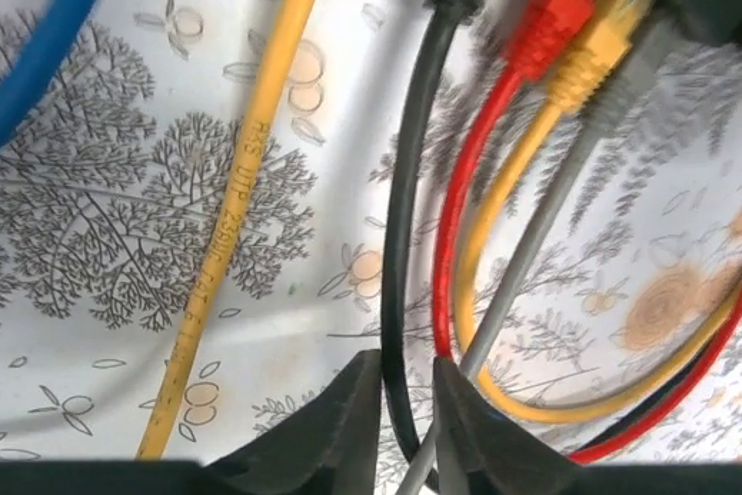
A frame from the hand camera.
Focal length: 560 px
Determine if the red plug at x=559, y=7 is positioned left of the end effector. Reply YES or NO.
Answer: NO
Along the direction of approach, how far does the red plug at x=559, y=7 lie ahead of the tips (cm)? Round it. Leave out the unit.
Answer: 6
